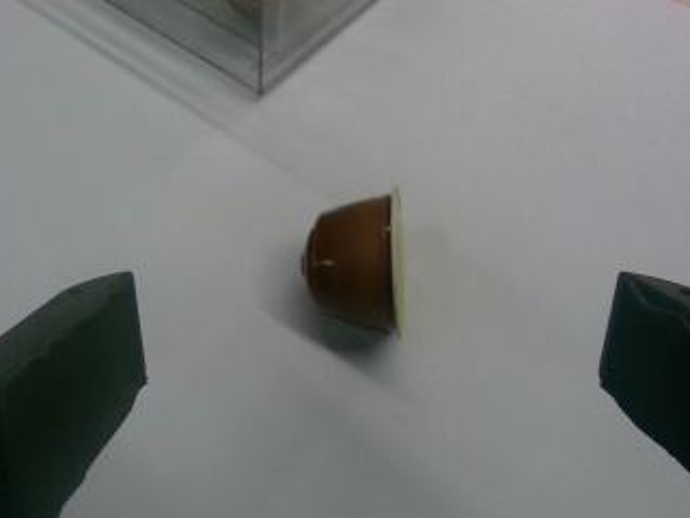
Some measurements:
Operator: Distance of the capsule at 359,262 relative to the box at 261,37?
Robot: Around 12 cm
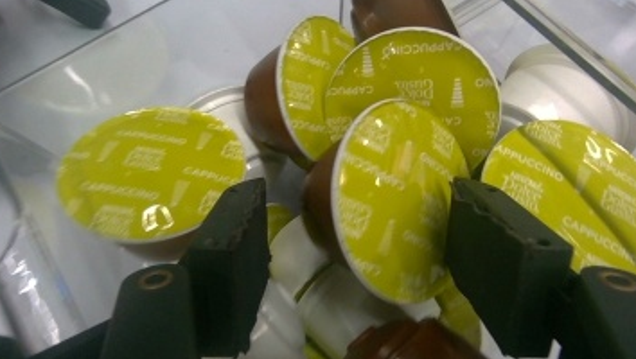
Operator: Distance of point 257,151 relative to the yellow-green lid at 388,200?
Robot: Around 7 cm
